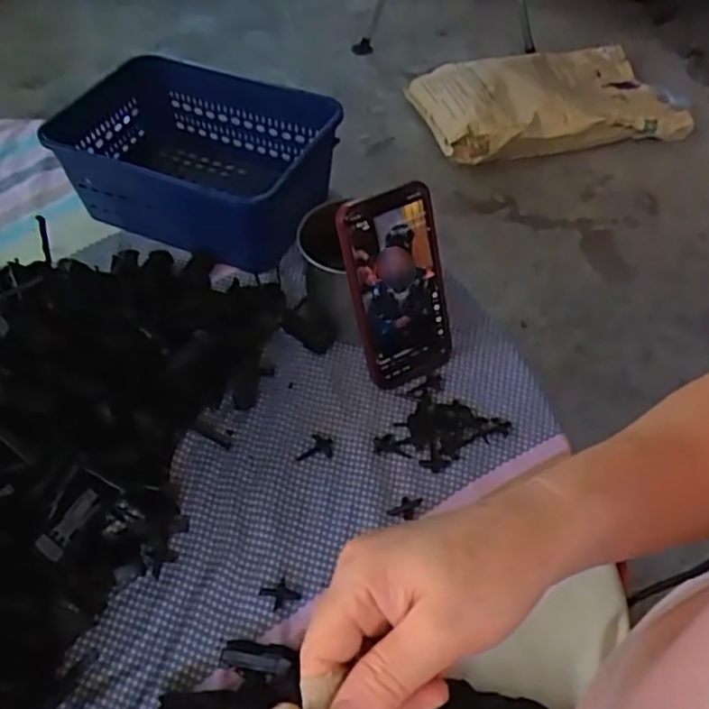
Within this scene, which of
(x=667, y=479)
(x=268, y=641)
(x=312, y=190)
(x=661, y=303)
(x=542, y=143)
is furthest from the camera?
(x=542, y=143)

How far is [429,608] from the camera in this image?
0.244 metres

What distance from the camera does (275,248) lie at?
0.679m

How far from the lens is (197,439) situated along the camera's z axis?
55.6cm

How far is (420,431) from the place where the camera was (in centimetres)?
56.1

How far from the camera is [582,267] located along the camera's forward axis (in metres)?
1.861

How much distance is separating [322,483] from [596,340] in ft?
4.095

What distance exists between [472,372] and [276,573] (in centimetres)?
23.5

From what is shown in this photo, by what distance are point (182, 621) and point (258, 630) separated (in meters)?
0.052

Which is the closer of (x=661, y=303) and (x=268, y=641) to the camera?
(x=268, y=641)

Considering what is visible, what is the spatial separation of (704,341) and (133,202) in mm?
1507

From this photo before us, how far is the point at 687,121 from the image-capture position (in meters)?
2.070

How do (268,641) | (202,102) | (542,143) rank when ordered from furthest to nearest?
1. (542,143)
2. (202,102)
3. (268,641)

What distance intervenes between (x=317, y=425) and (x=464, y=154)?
1646 millimetres

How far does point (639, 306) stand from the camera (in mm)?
1800

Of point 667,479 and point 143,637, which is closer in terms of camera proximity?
point 667,479

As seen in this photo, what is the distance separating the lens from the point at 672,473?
0.984 ft

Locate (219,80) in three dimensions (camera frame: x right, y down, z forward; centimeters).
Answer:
(-14.3, -29.0, 74.5)

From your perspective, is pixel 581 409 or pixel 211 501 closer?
pixel 211 501

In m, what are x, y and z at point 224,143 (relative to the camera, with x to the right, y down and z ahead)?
(-0.147, -0.237, 0.791)

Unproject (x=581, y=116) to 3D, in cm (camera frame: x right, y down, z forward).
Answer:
(68.0, -71.2, 210.6)

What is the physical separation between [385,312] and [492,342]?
0.125 metres

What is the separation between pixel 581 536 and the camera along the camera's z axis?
268 mm
